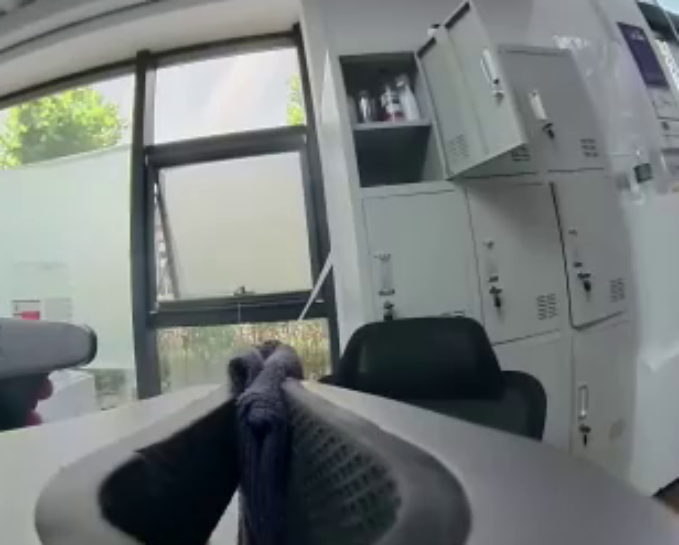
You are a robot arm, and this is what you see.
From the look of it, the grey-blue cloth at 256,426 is four inches from the camera.
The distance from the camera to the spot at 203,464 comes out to three inches.
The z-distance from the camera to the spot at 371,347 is thirty-two inches.
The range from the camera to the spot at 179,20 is fifty-four inches.
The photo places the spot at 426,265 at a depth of thirty-six inches.
